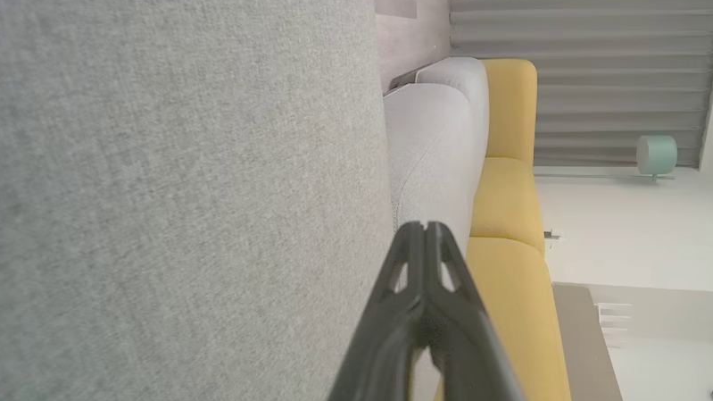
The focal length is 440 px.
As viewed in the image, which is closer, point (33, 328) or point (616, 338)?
point (33, 328)

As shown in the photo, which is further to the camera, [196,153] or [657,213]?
[657,213]

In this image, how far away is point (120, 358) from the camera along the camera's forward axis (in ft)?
0.445

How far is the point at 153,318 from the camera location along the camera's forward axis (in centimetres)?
14.6

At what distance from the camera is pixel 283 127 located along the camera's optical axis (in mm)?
210

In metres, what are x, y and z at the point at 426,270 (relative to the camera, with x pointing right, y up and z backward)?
(0.014, -0.014, -0.085)

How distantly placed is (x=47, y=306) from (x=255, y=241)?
3.25 inches

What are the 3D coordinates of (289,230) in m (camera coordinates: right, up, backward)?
(-0.031, -0.015, -0.218)

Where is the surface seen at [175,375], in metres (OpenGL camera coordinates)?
(-0.060, -0.059, -0.155)

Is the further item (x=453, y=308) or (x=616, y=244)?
(x=616, y=244)

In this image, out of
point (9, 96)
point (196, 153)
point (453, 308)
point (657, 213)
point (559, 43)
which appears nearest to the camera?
point (453, 308)

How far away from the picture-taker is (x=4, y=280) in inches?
4.27

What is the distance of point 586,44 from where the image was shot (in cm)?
306.9

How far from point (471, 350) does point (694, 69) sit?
3873 millimetres

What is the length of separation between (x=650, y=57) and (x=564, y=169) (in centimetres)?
103.9

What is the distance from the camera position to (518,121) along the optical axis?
8.757 ft

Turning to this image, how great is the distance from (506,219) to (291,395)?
1.789 meters

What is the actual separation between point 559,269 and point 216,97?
84.90 inches

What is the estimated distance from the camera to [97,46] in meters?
0.125

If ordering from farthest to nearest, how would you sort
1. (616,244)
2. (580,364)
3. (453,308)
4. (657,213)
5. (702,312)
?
(657,213), (616,244), (702,312), (580,364), (453,308)

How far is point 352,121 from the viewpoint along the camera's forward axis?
0.296m

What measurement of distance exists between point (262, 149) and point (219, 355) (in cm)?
8.4

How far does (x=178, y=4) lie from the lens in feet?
0.494
